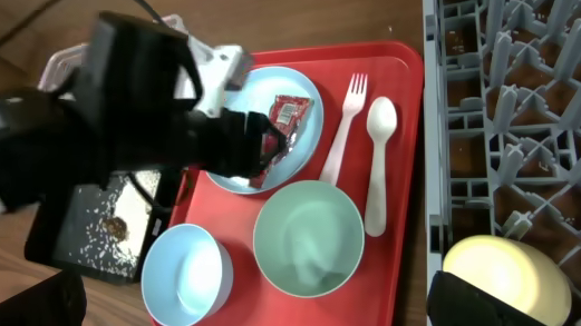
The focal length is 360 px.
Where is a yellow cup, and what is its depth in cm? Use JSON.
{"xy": [505, 280], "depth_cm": 23.2}
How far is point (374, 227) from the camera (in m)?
0.38
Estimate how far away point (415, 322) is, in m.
0.34
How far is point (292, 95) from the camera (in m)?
0.49
